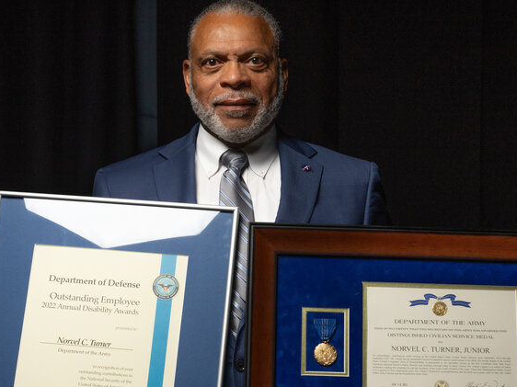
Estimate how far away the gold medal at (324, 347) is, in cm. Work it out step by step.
Edge pixels: (325, 318), (325, 366)
Physical size ≈ 9.3 cm
Size in the image = 366 - 318 = 48 px
Focal length ≈ 610 px
Depth = focal length * physical size / size in the image = 610 * 9.3 / 48 = 118.2 cm
